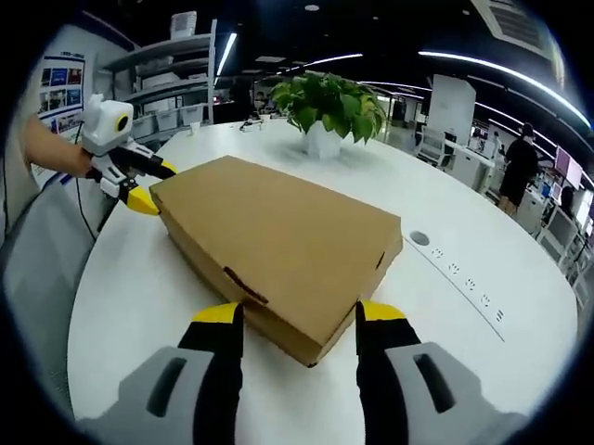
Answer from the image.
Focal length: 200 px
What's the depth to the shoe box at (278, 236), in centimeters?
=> 15.0 cm
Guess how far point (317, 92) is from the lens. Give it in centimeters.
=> 47.2 cm
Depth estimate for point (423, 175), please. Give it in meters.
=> 0.591 m
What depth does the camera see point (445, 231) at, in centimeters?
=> 32.0 cm
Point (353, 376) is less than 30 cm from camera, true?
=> Yes
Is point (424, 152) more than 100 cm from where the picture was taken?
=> Yes
